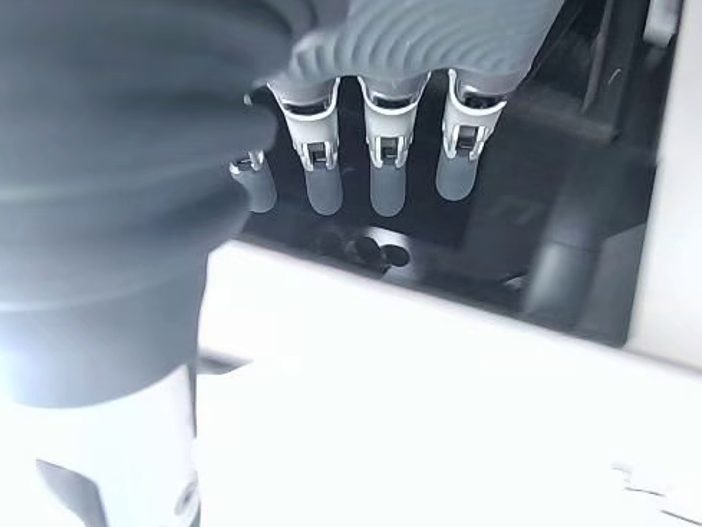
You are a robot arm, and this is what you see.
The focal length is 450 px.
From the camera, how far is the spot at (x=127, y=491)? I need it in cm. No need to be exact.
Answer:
8 centimeters
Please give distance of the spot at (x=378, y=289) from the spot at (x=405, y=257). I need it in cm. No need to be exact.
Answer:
2 centimeters
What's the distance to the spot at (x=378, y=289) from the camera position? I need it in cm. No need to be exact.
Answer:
12 centimeters
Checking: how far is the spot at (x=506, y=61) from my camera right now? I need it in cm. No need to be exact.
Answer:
10 centimeters
